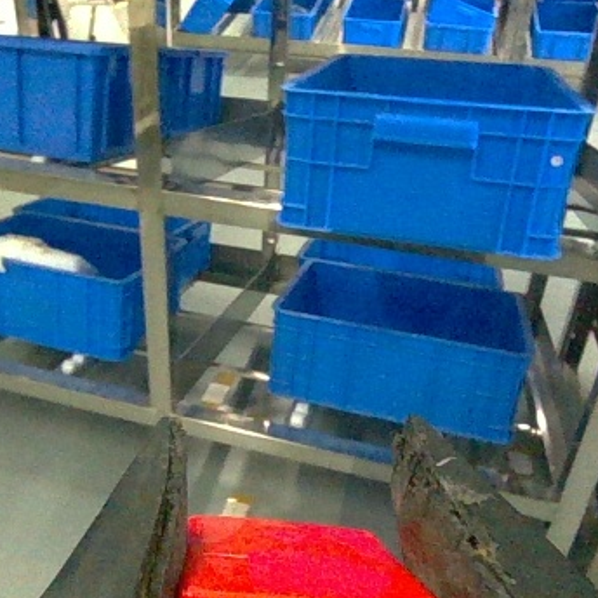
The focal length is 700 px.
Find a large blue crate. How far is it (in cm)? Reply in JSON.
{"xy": [412, 150], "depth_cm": 74.5}
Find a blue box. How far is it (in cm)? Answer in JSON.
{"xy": [49, 306], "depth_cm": 131.5}
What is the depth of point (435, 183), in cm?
75.4
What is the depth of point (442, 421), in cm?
116.4
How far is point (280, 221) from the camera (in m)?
0.830
